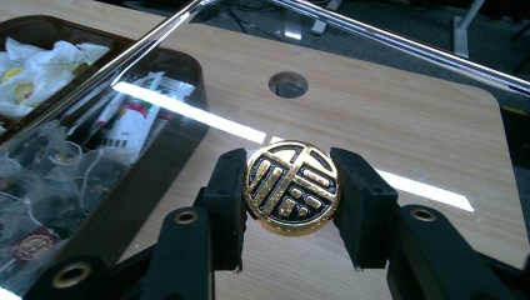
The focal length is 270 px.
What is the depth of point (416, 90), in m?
0.343
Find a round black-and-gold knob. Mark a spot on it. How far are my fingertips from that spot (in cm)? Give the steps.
Where the fingertips would meet: at (286, 165), depth ≈ 11.2 cm
Round black-and-gold knob: at (291, 189), depth ≈ 8.9 cm
Forward = object depth − fingertip depth = 8.9 − 11.2 = -2.3 cm
Right of the fingertips ≈ 0.0 cm
Down from the fingertips ≈ 0.6 cm
Distance = √(forward² + right² + down²) = √((-2.3)² + 0.0² + 0.6²) = 2.4 cm
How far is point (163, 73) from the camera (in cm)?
27.9
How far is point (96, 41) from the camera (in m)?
0.303
